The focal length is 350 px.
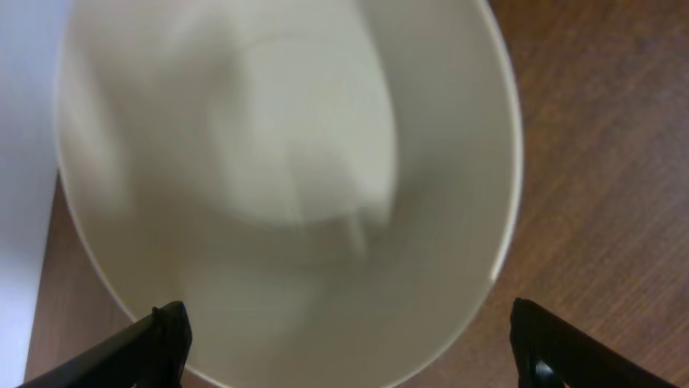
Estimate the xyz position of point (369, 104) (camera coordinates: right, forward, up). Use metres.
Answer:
(0.013, 0.157, 0.040)

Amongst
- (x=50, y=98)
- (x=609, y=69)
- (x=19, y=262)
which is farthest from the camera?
(x=19, y=262)

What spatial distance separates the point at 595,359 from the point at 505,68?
0.249ft

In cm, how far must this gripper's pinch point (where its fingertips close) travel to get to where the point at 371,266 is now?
7.9

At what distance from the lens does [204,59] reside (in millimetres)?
183

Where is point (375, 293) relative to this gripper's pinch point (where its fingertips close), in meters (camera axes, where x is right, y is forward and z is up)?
(0.016, 0.073, -0.014)

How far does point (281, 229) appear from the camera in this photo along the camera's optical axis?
187 millimetres

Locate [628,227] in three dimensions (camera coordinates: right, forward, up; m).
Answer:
(0.109, 0.132, -0.013)

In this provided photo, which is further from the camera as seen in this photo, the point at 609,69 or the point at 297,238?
the point at 297,238

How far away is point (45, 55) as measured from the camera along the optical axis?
8.09 inches

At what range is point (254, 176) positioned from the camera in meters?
0.187

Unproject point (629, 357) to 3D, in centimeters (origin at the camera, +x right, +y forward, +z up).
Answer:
(11.7, 14.1, -6.7)

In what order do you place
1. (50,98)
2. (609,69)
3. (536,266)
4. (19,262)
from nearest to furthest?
(609,69) → (536,266) → (50,98) → (19,262)

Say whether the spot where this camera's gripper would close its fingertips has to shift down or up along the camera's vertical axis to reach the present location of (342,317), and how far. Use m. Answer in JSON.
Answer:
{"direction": "down", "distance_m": 0.028}

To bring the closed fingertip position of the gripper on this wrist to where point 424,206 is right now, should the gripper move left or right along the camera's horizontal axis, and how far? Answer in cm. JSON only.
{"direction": "right", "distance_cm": 3.7}

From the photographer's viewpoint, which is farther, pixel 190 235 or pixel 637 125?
pixel 190 235

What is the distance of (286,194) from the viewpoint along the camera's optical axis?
0.181 metres

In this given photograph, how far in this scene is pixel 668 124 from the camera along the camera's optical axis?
12.1cm

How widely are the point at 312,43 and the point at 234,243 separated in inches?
4.51

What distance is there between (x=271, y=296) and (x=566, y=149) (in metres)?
0.157

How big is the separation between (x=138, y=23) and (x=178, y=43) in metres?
0.020

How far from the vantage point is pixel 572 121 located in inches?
5.16

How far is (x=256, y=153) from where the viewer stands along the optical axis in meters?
0.183

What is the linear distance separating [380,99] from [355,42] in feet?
0.090

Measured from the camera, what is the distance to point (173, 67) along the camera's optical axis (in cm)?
18.7

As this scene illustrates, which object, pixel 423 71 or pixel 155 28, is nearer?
pixel 423 71
